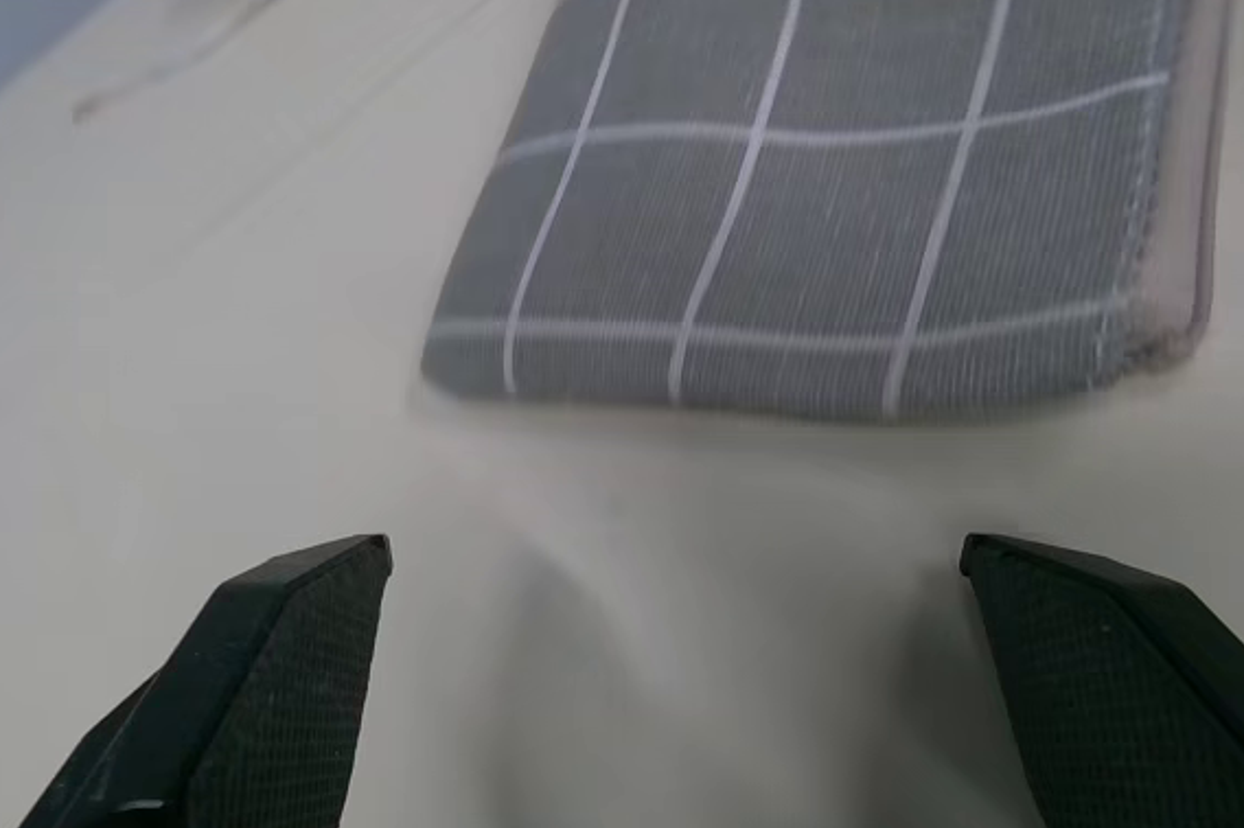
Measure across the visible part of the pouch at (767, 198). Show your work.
Physical size ≈ 12.1 cm
Opposite edges: (478, 198), (1214, 198)
Apparent size = 1214 − 478 = 736 px
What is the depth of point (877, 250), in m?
0.119
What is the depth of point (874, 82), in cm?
13.2
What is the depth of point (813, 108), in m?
0.138
